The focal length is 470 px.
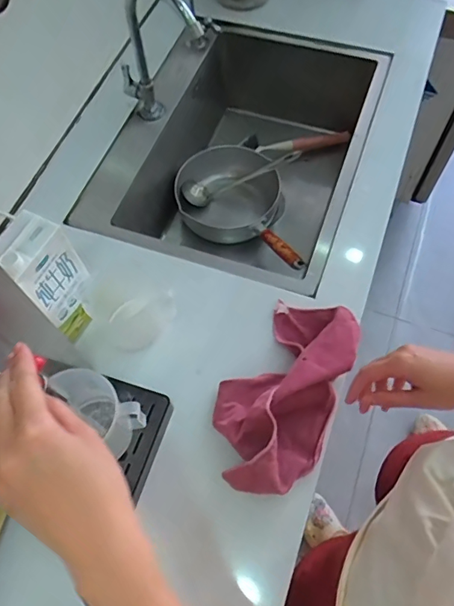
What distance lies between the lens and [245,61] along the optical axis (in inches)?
44.34

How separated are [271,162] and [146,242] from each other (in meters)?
0.423

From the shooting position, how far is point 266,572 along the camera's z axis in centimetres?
62.2

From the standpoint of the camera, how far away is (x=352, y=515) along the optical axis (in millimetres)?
1502

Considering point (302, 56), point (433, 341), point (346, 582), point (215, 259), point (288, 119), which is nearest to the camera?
point (346, 582)

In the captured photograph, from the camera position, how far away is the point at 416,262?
1.775 m

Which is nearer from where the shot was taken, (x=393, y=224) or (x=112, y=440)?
(x=112, y=440)

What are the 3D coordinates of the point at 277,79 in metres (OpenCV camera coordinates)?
(0.122, -0.537, 1.132)

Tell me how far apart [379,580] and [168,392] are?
1.211ft

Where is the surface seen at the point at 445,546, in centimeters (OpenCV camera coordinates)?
(15.4, 17.2, 33.3)

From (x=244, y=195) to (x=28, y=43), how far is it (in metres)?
0.533

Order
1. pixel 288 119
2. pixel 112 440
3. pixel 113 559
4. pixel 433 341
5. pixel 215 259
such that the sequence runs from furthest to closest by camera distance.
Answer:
1. pixel 433 341
2. pixel 288 119
3. pixel 215 259
4. pixel 112 440
5. pixel 113 559

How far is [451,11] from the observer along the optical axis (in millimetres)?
1090

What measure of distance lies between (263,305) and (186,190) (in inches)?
17.45

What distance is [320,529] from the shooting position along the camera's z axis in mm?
1280

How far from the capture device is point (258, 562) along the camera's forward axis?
628 mm

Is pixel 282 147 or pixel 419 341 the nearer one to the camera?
pixel 282 147

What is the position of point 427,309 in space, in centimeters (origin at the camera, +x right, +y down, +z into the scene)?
(70.9, 2.4, 166.6)

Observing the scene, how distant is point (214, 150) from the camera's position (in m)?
1.073

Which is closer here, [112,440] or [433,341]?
[112,440]

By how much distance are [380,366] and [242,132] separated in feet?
3.101

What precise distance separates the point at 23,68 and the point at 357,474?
1410 millimetres

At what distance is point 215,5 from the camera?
1.145 metres
